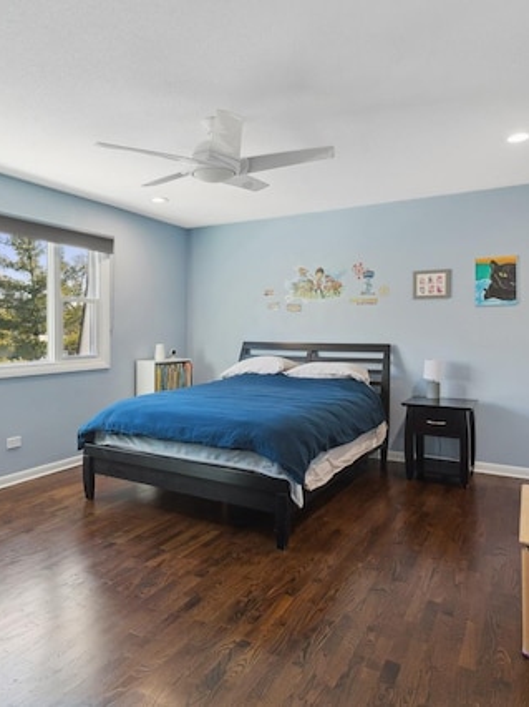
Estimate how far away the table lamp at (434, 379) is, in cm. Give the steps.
Edges: (433, 359), (433, 399)
Real span: about 35.7 cm
Apparent span = 399 - 359 = 40 px
Focal length: about 510 px
Distance = focal length * real span / apparent span = 510 * 35.7 / 40 = 455.2 cm
